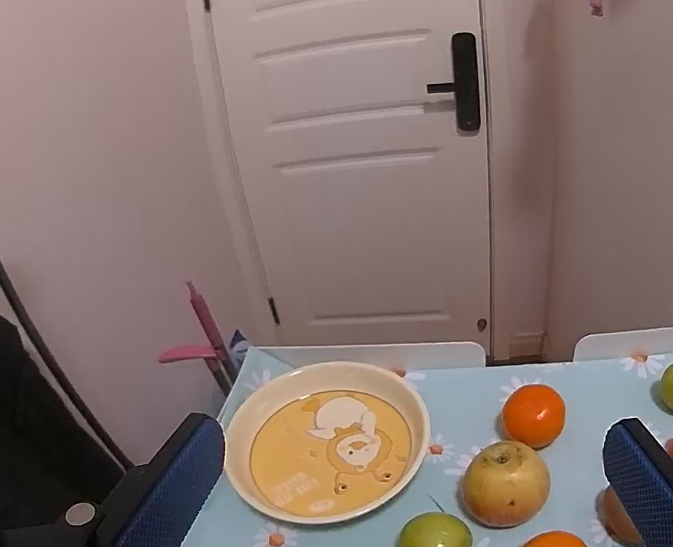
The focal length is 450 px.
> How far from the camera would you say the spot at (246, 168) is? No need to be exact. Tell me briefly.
The depth is 1349 mm.
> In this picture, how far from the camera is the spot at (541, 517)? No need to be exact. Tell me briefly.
That's 308 mm.
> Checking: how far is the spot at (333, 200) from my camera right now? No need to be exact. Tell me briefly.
It's about 1352 mm away.
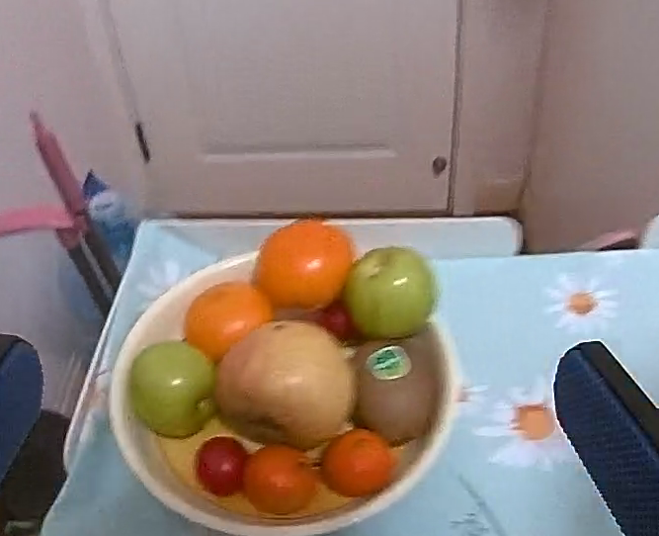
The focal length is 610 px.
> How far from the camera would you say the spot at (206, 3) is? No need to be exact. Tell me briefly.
The depth is 1157 mm.
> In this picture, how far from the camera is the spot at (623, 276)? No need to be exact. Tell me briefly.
That's 414 mm.
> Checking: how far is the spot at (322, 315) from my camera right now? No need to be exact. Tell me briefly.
It's about 376 mm away.
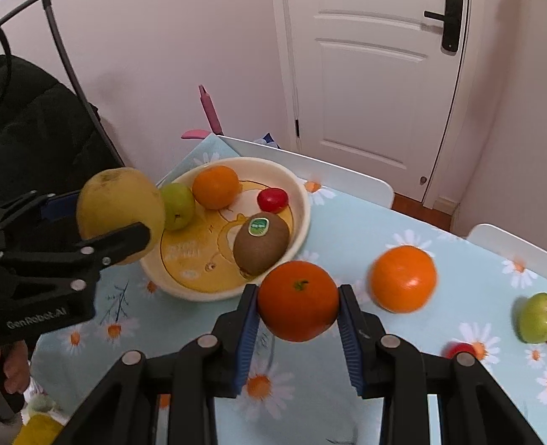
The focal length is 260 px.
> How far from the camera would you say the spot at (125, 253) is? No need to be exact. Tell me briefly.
The depth is 133 mm.
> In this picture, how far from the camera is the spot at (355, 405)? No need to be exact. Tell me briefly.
That's 163 mm.
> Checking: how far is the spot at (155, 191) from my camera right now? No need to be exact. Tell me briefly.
It's about 170 mm away.
